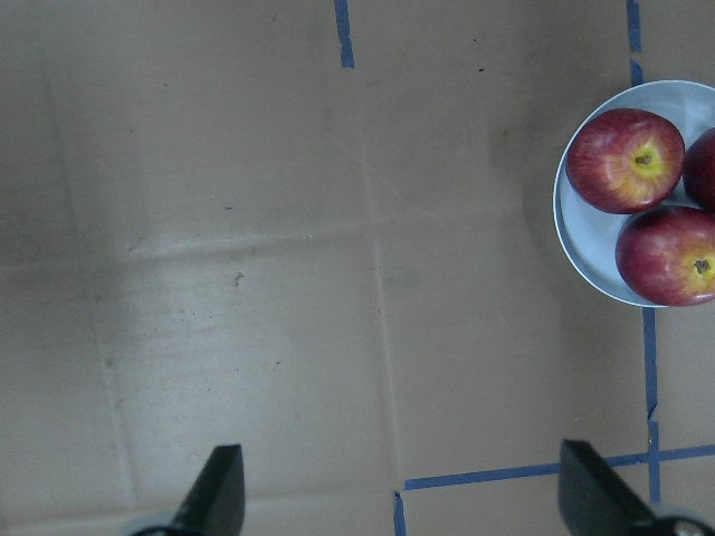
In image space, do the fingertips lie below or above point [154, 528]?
above
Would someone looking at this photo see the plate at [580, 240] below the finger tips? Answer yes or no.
no
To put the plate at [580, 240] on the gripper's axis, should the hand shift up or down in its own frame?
up
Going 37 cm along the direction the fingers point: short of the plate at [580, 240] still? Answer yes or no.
no
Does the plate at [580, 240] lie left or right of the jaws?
right
